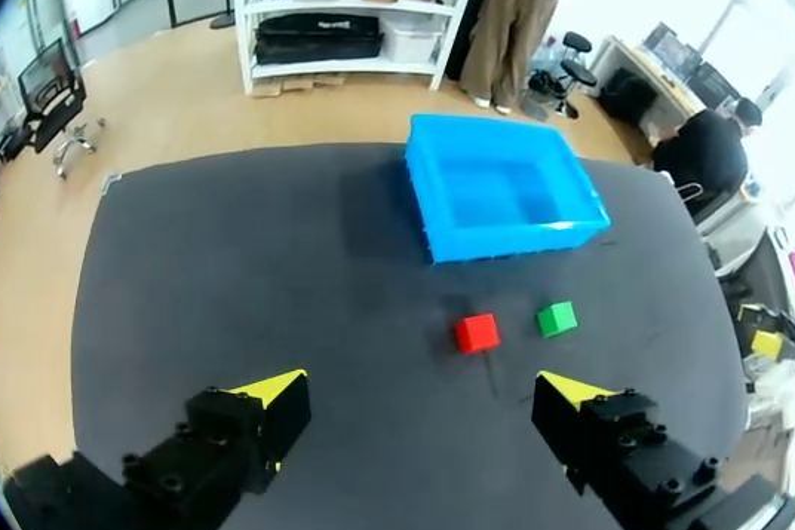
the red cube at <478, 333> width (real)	41 mm.
